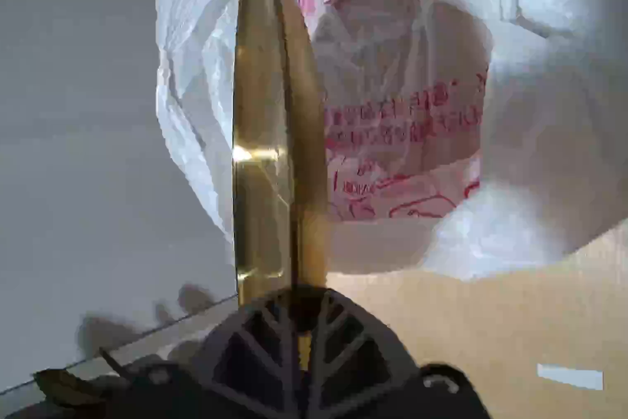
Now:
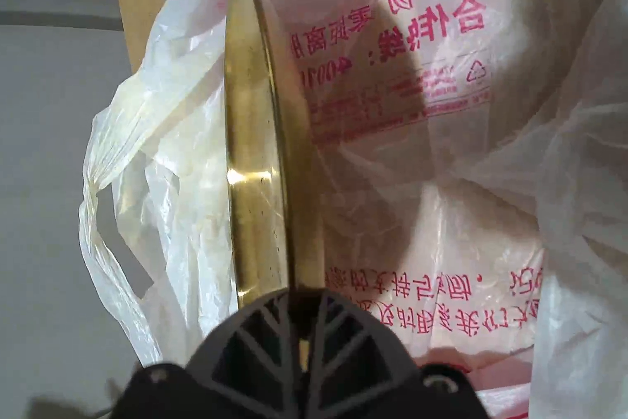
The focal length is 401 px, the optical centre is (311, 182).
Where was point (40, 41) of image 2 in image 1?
out of view
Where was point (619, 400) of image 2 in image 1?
[535, 115]
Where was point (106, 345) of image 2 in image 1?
[158, 270]
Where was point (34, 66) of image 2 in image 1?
[94, 11]
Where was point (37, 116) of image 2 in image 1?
[98, 57]
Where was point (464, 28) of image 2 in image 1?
out of view
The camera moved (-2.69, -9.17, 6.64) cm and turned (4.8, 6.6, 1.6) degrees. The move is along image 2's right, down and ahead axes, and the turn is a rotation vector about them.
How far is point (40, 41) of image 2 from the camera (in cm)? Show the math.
In image 1: out of view, so can't triangulate
Depth by eye ≈ 123.4 cm
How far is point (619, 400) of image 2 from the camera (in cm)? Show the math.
In image 1: (535, 115)
Lens distortion: too large to triangulate
Depth by eye ≈ 11.8 cm
